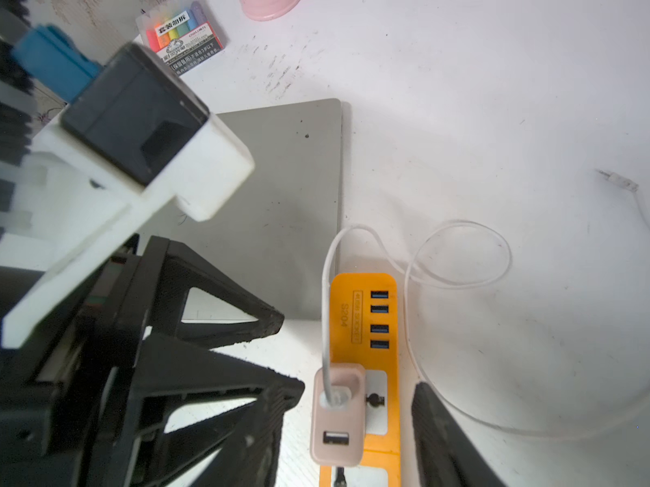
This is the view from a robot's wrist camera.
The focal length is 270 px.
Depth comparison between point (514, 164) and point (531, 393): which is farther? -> Point (514, 164)
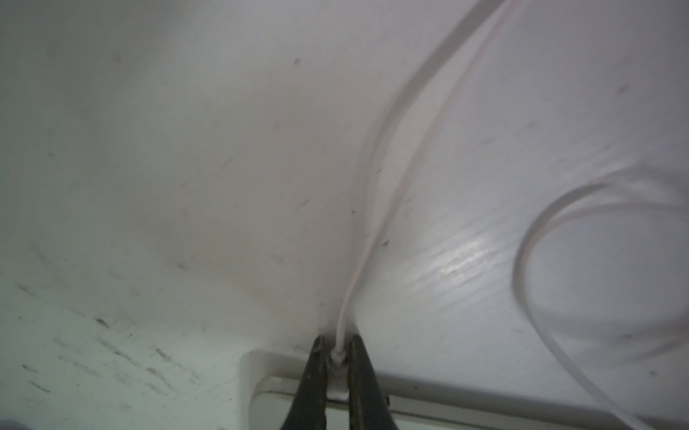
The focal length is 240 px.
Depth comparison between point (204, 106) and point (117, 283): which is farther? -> Point (117, 283)
